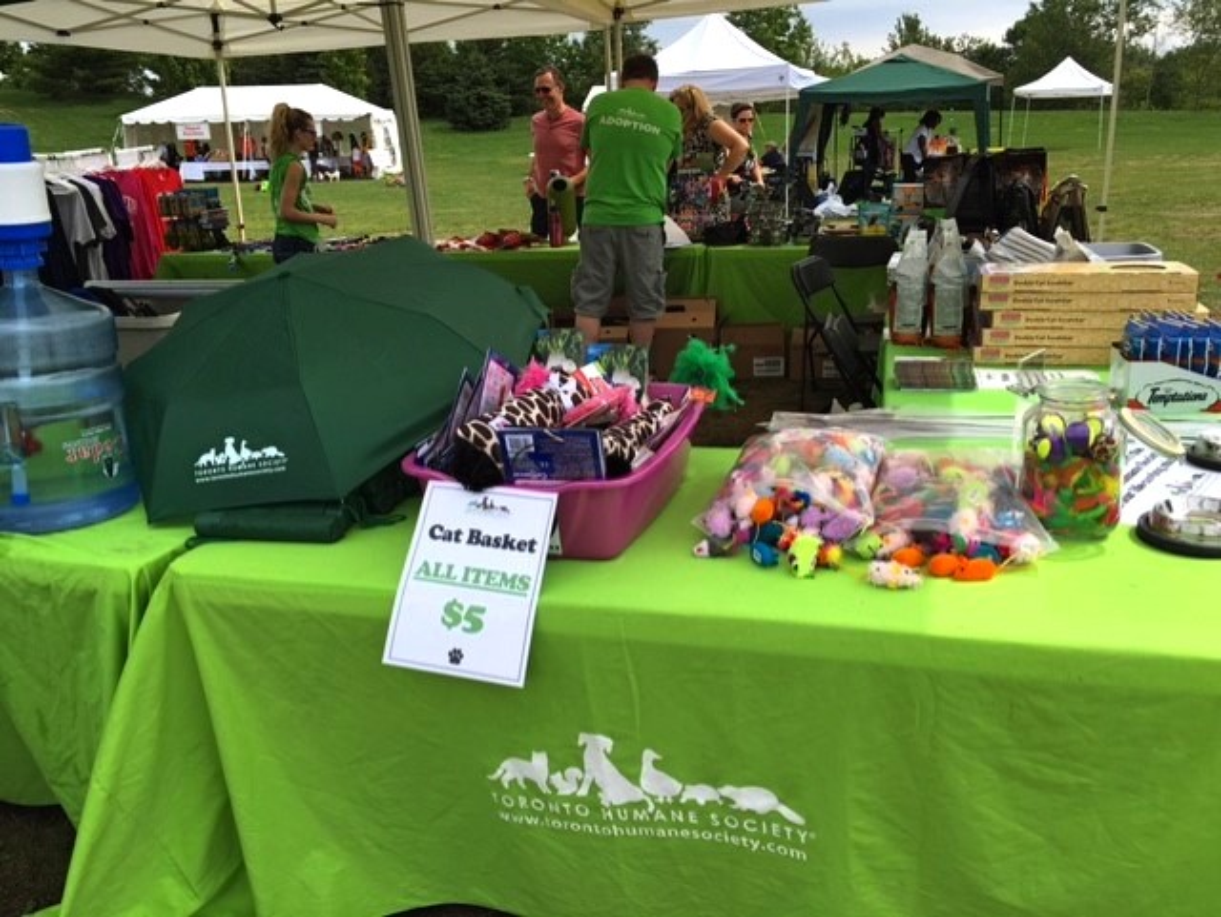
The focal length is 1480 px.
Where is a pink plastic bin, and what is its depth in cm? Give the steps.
Pixel: (613, 500)
Edges: (422, 481), (689, 454)
Span in the image = √((689 - 422)² + (481 - 454)²) = 268 px
True span ≈ 38.7 cm
Depth = focal length · true span / span in the image = 1480 · 38.7 / 268 = 213.7 cm
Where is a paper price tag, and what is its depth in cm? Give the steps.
Pixel: (472, 584)
Edges: (443, 673), (502, 489)
Span in the image = √((502 - 443)² + (673 - 489)²) = 193 px
True span ≈ 27.0 cm
Depth = focal length · true span / span in the image = 1480 · 27.0 / 193 = 207.0 cm
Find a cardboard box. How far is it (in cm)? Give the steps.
Pixel: (1090, 277)
Edges: (979, 277), (1199, 277)
Span in the image = 1199 - 979 = 220 px
True span ≈ 45.1 cm
Depth = focal length · true span / span in the image = 1480 · 45.1 / 220 = 303.4 cm
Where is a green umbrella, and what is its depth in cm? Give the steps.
Pixel: (313, 376)
Edges: (134, 456), (527, 288)
Span in the image = √((527 - 134)² + (456 - 288)²) = 427 px
True span ≈ 67.5 cm
Depth = focal length · true span / span in the image = 1480 · 67.5 / 427 = 234.0 cm
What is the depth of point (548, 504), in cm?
204.4
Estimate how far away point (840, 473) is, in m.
2.173
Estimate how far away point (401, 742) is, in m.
2.195
